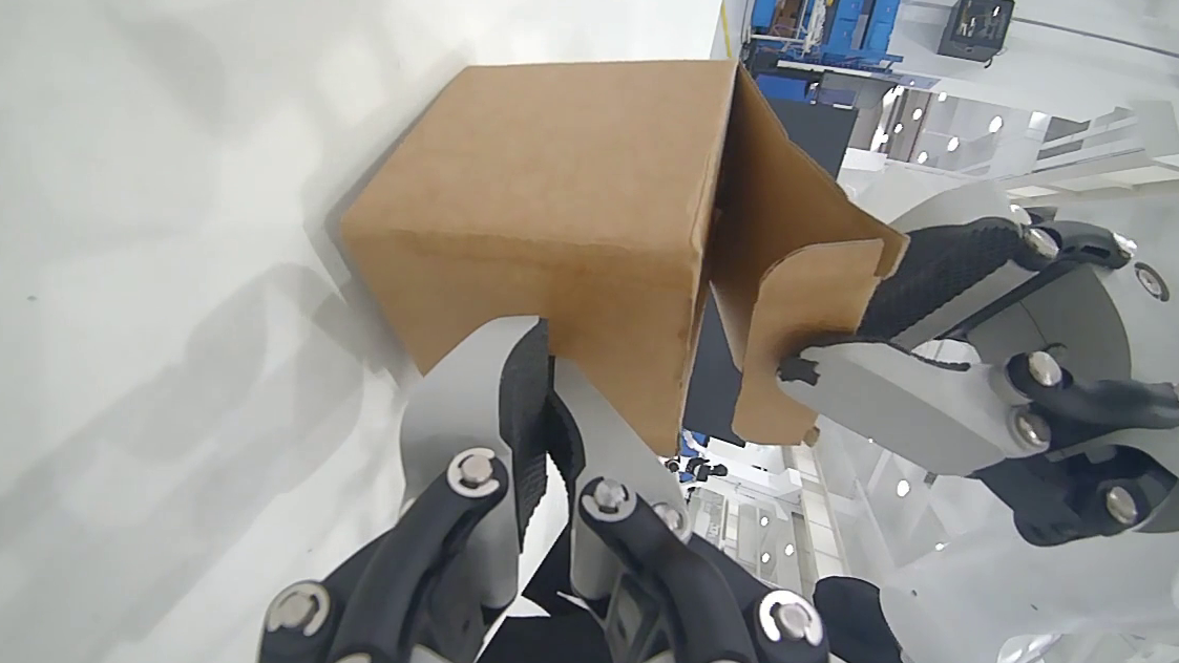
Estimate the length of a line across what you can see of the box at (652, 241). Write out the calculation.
Real size ≈ 11.6 cm
Opposite edges: (393, 152), (861, 314)
Size in the image = √((861 − 393)² + (314 − 152)²) = 495 px
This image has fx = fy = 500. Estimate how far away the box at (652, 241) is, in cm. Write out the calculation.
Distance from the camera = focal length × real size / size in the image = 500 × 11.6 / 495 = 11.7 cm
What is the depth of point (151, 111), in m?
0.081
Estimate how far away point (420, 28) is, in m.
0.134
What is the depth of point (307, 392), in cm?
13.2
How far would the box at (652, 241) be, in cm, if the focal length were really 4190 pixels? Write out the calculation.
Distance from the camera = focal length × real size / size in the image = 4190 × 11.6 / 495 = 98.2 cm
